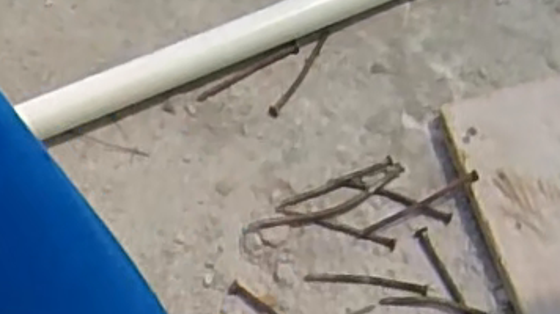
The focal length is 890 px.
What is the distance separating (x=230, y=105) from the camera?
0.570m

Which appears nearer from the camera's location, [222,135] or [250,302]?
[250,302]

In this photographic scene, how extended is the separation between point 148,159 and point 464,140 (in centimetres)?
19.3

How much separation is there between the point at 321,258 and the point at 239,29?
0.160m

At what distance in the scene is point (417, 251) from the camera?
1.697 ft

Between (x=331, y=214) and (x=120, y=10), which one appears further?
(x=120, y=10)

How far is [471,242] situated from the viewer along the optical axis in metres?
0.521

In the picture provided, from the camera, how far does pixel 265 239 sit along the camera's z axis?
1.696 feet

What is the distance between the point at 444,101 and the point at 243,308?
7.30 inches

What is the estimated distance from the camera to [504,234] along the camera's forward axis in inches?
19.77

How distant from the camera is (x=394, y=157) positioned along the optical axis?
54.6 cm

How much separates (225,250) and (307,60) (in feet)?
0.485

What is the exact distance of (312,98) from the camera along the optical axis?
0.573 metres

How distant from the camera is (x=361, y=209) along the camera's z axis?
53.0 cm

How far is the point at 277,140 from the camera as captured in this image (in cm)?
55.9

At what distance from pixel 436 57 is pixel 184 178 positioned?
186 mm

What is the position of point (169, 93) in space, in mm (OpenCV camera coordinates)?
(-71, -41, 569)

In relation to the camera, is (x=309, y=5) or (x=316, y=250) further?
(x=309, y=5)

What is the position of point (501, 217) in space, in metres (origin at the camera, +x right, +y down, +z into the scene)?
(0.125, 0.034, 0.507)

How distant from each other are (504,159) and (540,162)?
0.020 metres

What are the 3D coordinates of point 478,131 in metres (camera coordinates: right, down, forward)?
(0.119, -0.015, 0.537)
